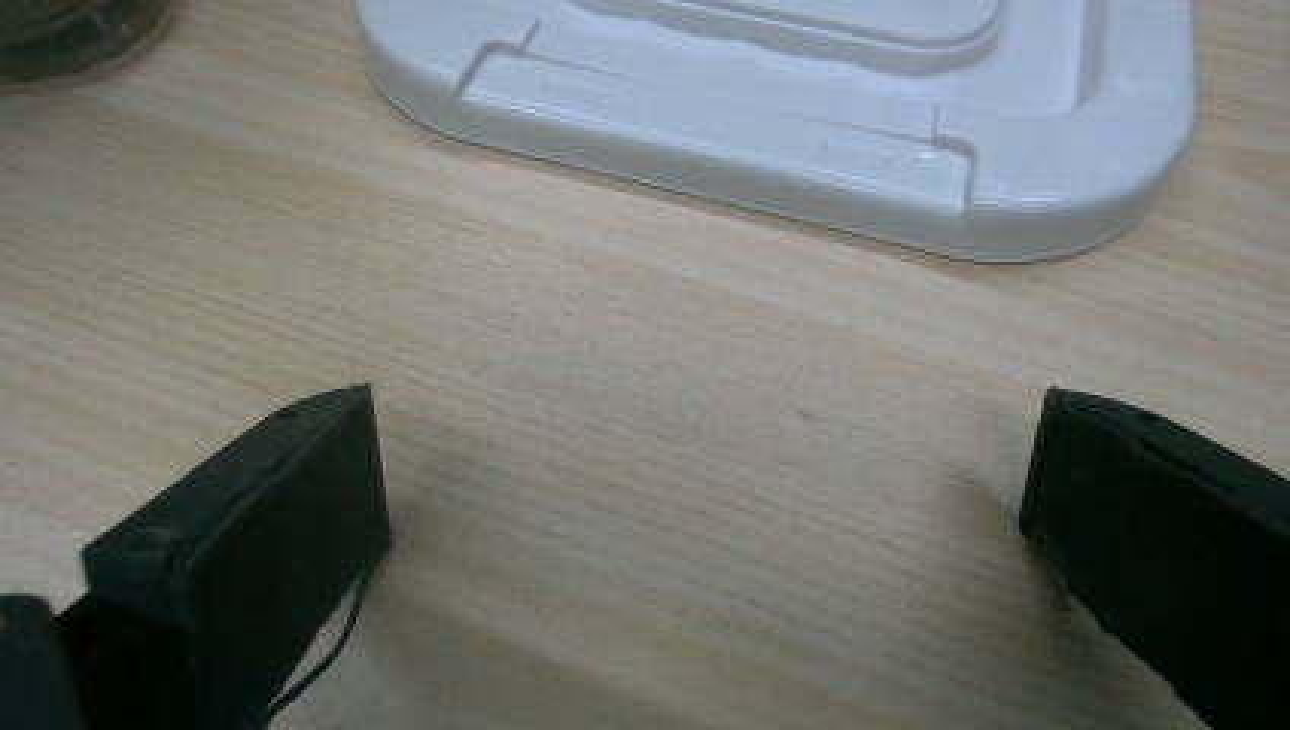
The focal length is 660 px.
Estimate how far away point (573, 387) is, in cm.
10.7
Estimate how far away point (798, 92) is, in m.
0.128
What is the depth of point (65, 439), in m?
0.103
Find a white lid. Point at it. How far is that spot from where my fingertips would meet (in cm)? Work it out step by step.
Where the fingertips would meet: pixel (696, 403), depth: about 11.2 cm
White lid: pixel (792, 104), depth: about 12.5 cm
Ahead = object depth - fingertip depth = 12.5 - 11.2 = 1.3 cm
Right of the fingertips: about 1.9 cm
Down from the fingertips: about -5.6 cm
Straight-line distance = sqrt(ahead^2 + right^2 + down^2) = sqrt(1.3^2 + 1.9^2 + (-5.6)^2) = 6.1 cm
